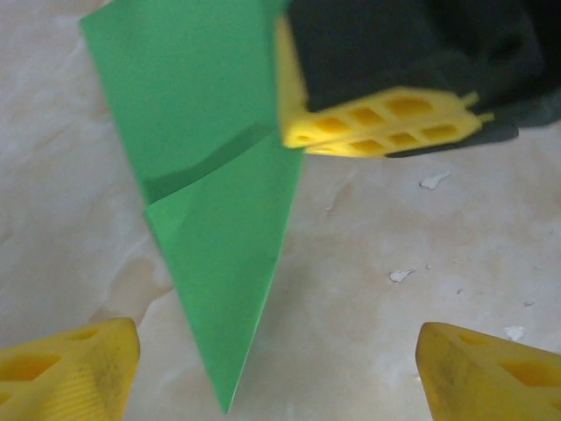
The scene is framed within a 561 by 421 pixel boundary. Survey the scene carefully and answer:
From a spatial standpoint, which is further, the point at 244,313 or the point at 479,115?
the point at 244,313

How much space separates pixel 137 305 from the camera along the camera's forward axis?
0.539ft

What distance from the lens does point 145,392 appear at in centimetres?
15.2

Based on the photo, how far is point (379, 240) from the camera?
0.554 feet

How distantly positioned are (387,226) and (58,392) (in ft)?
0.483

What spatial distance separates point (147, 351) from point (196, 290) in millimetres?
35

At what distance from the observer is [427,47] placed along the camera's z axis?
0.066 m

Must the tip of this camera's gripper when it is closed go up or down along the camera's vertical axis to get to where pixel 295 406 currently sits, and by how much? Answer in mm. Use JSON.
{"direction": "down", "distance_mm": 49}

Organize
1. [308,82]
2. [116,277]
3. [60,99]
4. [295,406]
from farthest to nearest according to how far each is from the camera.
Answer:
[60,99] > [116,277] > [295,406] > [308,82]

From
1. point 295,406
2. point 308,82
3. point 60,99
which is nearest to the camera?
point 308,82

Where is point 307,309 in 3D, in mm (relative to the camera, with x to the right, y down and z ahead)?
(15, 44, 160)

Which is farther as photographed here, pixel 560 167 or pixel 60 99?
pixel 60 99

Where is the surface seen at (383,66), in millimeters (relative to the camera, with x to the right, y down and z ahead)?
(23, -31, 72)

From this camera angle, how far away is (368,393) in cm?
14.8

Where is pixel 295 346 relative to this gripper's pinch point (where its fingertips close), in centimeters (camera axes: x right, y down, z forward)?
(0.9, 2.6, 6.2)

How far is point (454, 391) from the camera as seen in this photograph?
0.076m

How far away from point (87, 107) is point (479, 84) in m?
0.202

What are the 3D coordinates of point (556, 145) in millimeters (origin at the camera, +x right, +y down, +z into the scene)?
(149, -36, 180)

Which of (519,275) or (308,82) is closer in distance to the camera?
(308,82)

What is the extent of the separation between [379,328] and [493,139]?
9.6cm

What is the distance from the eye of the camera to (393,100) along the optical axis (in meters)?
0.086

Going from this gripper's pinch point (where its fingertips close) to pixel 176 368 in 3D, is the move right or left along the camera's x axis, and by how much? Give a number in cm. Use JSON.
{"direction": "left", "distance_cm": 4.5}

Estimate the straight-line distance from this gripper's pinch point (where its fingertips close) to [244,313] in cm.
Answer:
6.4

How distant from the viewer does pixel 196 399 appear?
151mm

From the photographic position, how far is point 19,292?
16.8cm

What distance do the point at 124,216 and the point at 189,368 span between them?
0.083m

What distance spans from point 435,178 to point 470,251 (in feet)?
0.131
